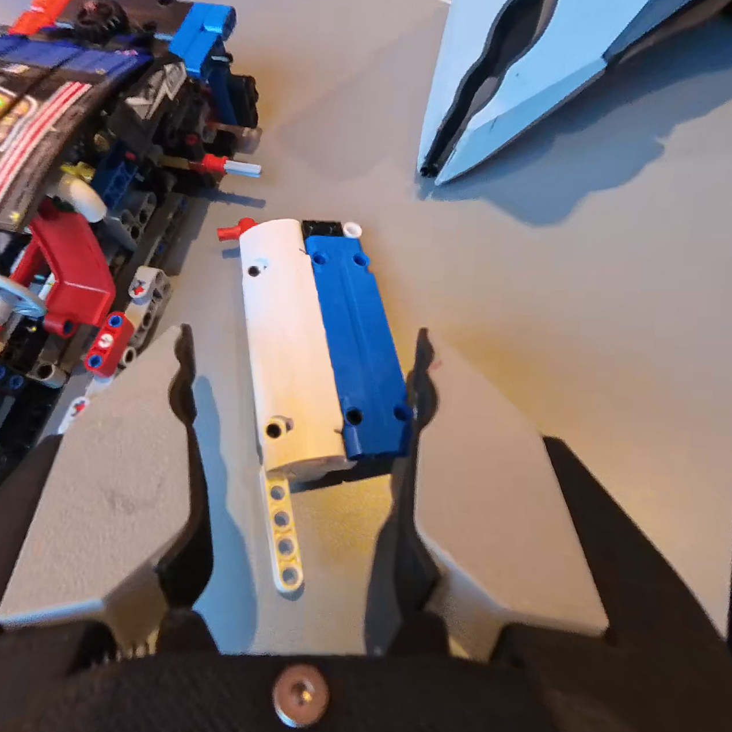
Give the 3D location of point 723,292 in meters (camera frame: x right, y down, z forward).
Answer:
(0.127, -0.027, 0.190)

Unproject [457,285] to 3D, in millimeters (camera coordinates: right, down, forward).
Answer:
(33, -31, 188)

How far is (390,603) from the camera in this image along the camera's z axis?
14.4 cm

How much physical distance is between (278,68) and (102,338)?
17.0 centimetres

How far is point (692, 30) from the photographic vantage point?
0.24m

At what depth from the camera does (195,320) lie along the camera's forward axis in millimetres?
179

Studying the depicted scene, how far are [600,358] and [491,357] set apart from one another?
0.04m

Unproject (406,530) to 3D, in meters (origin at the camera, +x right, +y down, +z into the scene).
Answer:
(0.006, 0.026, 0.075)

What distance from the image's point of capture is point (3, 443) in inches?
5.63

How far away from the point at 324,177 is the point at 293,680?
0.648 feet

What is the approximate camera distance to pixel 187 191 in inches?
7.98

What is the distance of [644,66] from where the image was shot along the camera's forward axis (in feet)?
0.77

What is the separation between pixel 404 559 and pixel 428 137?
0.17 m

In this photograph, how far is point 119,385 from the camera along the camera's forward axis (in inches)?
3.79

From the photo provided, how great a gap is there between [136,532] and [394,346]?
0.11 meters

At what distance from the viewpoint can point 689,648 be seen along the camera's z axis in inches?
2.49

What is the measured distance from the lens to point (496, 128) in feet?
0.59
